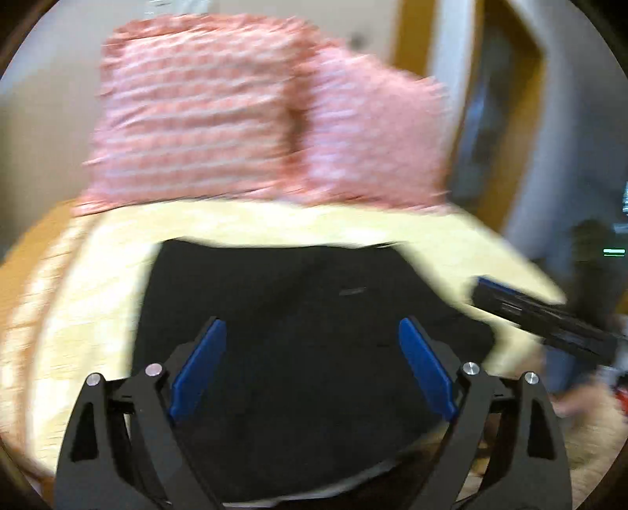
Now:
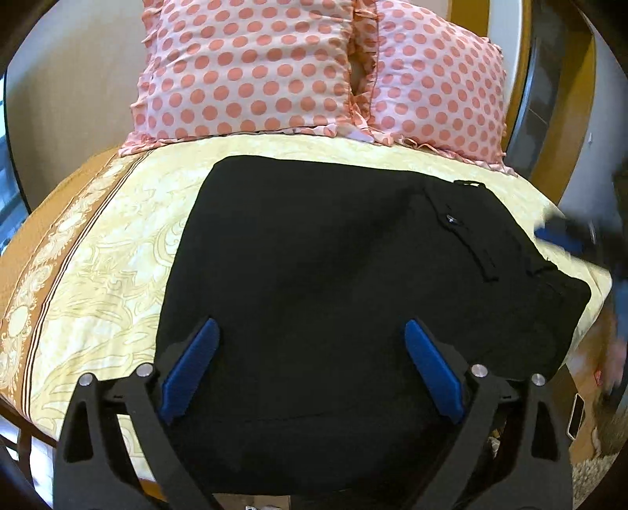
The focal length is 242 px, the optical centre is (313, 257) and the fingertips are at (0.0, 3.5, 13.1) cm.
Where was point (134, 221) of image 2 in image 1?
[96, 295]
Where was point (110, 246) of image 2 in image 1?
[79, 318]
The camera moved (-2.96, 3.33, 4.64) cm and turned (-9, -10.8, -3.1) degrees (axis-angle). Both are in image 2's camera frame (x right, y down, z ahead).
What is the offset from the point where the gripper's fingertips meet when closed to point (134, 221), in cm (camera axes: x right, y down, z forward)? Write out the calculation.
In image 1: (96, 295)
Lens distortion: too large to triangulate
Depth by eye ≈ 18.8 cm
Right of the camera ≈ -17.5 cm
Down from the camera ≈ -3.6 cm
Offset = (right, down, depth) - fingertips = (-17.5, -3.6, 18.8) - (0.0, 3.5, 13.1) = (-17.5, -7.1, 5.7) cm
Between the fingers? no
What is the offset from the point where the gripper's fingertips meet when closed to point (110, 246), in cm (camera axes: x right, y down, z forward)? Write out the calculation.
In image 1: (79, 318)
Lens distortion: too large to triangulate
Depth by eye ≈ 16.0 cm
Right of the camera ≈ -18.3 cm
Down from the camera ≈ -1.0 cm
Offset = (right, down, depth) - fingertips = (-18.3, -1.0, 16.0) - (0.0, 3.5, 13.1) = (-18.3, -4.5, 2.9) cm
Between the fingers? no
